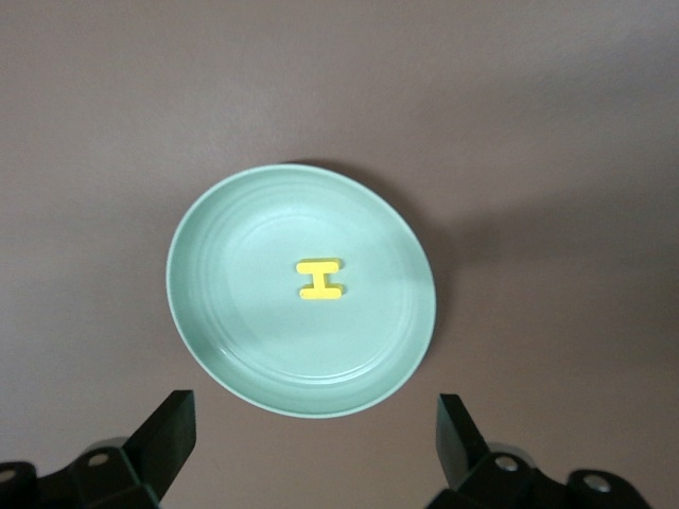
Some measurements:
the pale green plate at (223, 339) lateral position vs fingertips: 0.09 m to the left
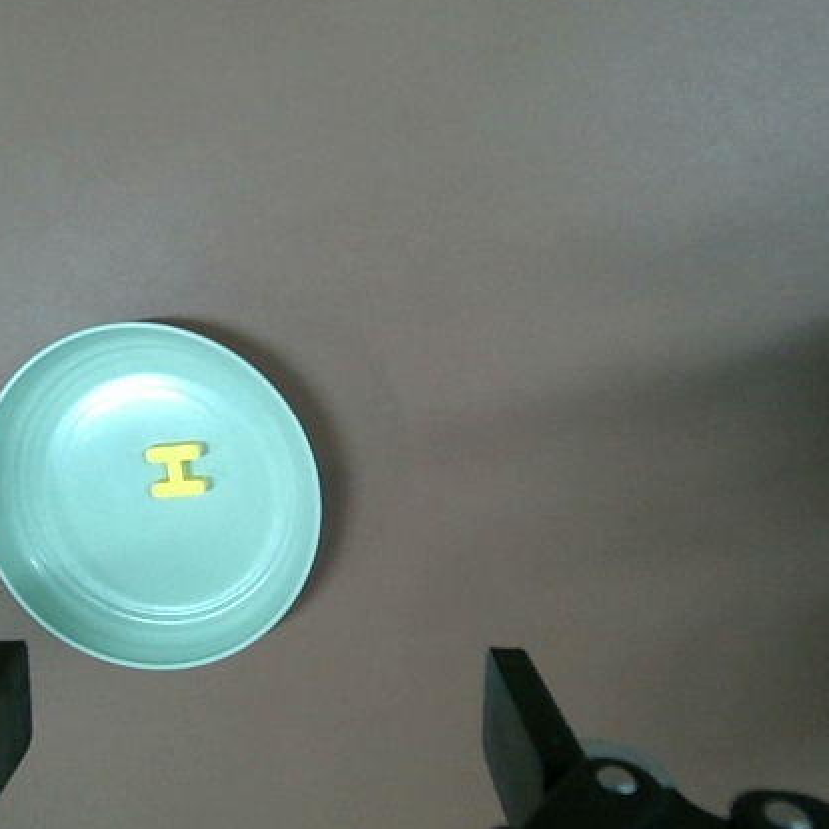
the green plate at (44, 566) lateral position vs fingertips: 0.15 m to the left
